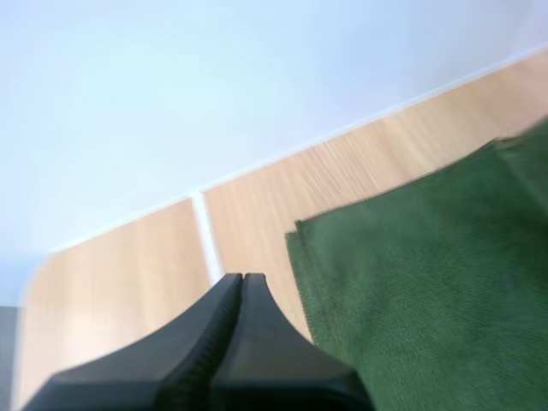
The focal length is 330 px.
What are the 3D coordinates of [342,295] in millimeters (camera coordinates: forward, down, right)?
(269, 75, 51)

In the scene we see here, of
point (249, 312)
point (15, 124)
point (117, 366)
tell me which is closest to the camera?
point (117, 366)

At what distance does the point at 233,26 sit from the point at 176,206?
202 millimetres

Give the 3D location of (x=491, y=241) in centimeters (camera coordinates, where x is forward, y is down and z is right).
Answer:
(25.6, 2.9, 16.5)

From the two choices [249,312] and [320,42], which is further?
[320,42]

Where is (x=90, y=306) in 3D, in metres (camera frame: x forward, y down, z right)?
(0.330, 0.103, -0.189)

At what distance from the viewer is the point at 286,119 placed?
29.1cm

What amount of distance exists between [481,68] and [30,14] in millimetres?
349

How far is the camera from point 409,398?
230 millimetres

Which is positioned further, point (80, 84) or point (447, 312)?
point (447, 312)

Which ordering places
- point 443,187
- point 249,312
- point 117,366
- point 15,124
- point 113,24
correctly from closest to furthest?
point 117,366, point 249,312, point 113,24, point 15,124, point 443,187

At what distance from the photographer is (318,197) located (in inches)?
12.21

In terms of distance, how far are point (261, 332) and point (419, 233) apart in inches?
9.03

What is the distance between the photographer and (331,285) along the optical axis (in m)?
0.275

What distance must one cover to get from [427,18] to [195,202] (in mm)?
258

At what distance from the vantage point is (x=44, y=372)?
31.5 centimetres

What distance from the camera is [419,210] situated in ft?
0.916

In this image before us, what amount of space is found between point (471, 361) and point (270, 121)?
0.238 metres

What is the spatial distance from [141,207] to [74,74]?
0.172m

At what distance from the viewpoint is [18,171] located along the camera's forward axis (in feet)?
0.816

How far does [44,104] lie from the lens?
0.205m

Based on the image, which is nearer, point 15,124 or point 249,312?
point 249,312

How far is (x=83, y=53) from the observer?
0.185m
